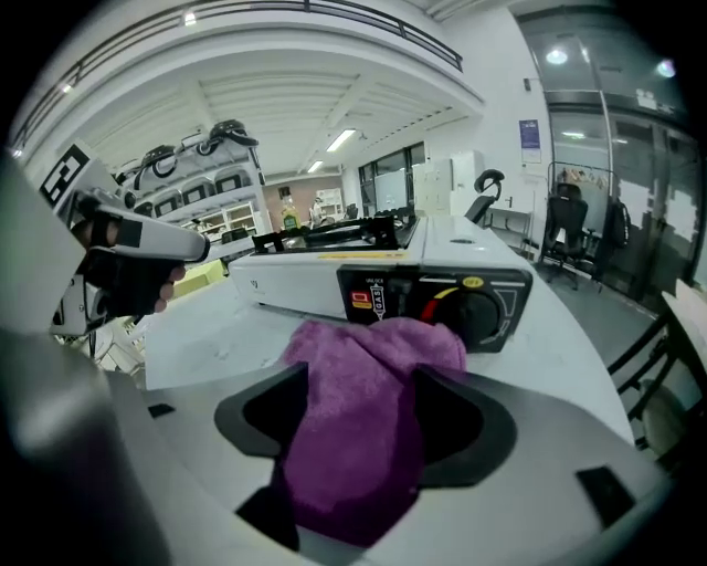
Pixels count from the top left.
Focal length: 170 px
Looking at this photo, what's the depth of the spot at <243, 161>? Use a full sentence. The spot at <243, 161> sits 1287 mm from the camera.
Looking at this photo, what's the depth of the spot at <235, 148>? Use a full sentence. The spot at <235, 148> sits 1002 mm from the camera.
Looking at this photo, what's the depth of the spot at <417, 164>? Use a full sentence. The spot at <417, 164> sits 3501 mm from the camera.
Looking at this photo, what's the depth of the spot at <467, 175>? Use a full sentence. The spot at <467, 175> sits 2108 mm from the camera.
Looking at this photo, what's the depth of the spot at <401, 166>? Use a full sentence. The spot at <401, 166> sits 3929 mm from the camera.
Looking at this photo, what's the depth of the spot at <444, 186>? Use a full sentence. The spot at <444, 186> sits 2495 mm from the camera.
